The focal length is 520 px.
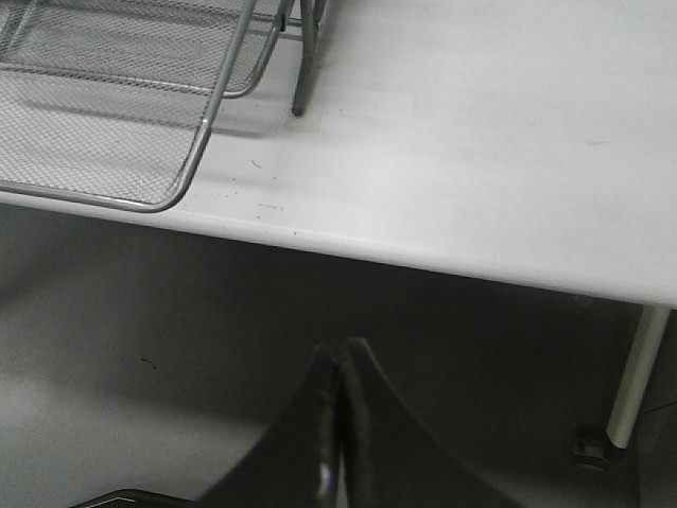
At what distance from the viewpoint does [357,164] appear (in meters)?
0.421

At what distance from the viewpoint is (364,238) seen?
15.46 inches

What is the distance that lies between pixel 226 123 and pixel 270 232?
0.369ft

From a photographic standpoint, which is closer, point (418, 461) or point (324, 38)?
point (418, 461)

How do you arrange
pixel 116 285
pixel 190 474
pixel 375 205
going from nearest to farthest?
pixel 375 205 → pixel 190 474 → pixel 116 285

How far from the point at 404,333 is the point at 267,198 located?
0.756m

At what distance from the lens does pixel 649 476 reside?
0.896 meters

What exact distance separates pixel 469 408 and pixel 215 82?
2.956 ft

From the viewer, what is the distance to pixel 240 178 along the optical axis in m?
0.417

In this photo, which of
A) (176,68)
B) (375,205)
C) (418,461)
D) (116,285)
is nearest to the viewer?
(418,461)

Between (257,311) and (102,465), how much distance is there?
16.26 inches

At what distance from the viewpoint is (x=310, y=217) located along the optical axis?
15.77 inches

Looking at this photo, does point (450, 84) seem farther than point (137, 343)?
No

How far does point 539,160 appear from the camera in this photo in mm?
419

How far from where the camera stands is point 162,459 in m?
1.025

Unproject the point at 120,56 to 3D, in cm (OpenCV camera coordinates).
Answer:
(-19.7, -17.8, 47.1)

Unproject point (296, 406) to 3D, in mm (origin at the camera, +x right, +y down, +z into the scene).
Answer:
(-7, 25, 85)

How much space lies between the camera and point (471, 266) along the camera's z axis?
1.258 feet

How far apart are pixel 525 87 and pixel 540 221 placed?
0.132 metres

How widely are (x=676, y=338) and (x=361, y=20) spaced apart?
0.687 m

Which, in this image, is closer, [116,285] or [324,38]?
[324,38]

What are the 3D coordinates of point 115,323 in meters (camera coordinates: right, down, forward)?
(-0.487, 0.152, 1.148)

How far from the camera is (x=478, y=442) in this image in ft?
3.326
